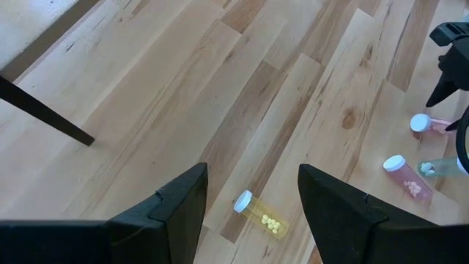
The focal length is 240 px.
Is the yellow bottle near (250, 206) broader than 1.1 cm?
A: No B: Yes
B

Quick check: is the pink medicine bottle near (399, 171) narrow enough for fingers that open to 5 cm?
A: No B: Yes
B

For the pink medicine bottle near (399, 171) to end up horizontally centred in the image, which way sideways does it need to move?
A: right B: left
B

